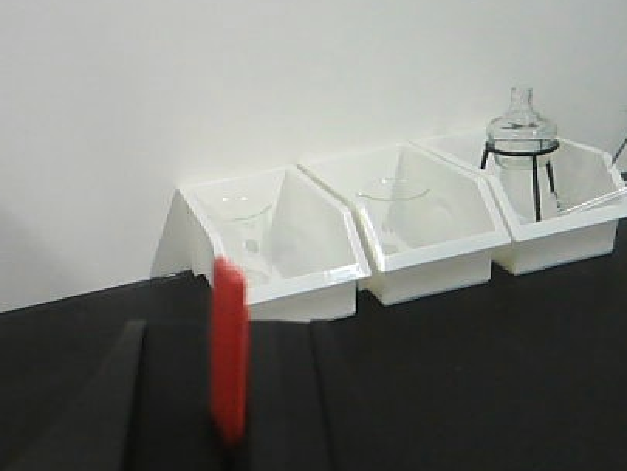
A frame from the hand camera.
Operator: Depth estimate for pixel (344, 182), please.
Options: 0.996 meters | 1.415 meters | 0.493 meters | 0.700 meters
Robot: 0.996 meters
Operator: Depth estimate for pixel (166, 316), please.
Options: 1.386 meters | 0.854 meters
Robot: 0.854 meters
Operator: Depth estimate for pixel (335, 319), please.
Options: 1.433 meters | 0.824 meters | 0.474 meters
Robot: 0.824 meters
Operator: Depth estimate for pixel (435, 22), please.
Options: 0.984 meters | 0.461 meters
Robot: 0.984 meters
